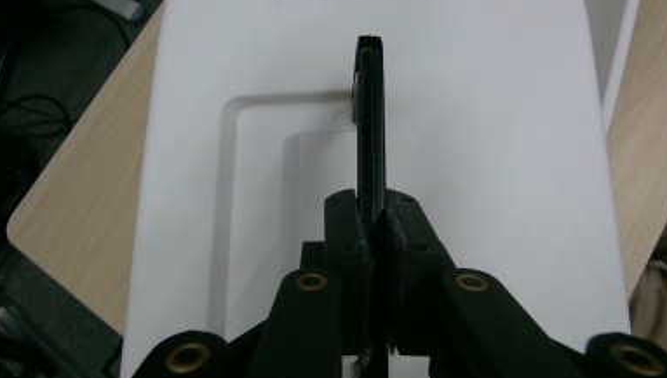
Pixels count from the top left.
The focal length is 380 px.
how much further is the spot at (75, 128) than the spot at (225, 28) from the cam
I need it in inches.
12.0

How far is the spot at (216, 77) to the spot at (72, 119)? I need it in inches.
60.5

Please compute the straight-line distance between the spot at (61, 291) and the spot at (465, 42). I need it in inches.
57.2

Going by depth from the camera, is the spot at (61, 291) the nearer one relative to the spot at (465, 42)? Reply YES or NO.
NO

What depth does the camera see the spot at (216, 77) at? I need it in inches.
6.1

